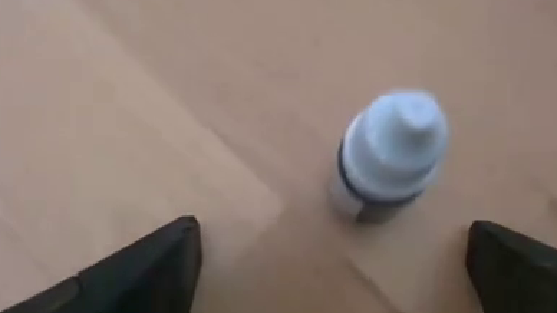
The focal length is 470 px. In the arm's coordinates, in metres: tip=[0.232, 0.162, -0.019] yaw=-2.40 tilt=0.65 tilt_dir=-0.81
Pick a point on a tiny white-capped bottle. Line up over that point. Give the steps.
Tiny white-capped bottle: at (388, 155)
Where the gripper would land: (343, 237)
Gap right in the picture ~ 0.005 m
Gap up in the picture ~ 0.010 m
Picture right, in the arm's axes = (cos(yaw), sin(yaw)) = (cos(-2.40), sin(-2.40)) = (-0.737, -0.675)
Picture up, in the arm's axes = (-sin(yaw), cos(yaw)) = (0.675, -0.737)
Move = gap right * picture right + gap up * picture up = 0.005 * (-0.737, -0.675) + 0.010 * (0.675, -0.737) = (0.003, -0.011) m
Target = tip + move = (0.232, 0.162) + (0.003, -0.011) = (0.235, 0.151) m
Length of the move = sqrt(0.003**2 + (-0.011)**2) = 0.011 m
Lined up to begin with (within 0.02 m)? 0.011 < 0.02, so yes
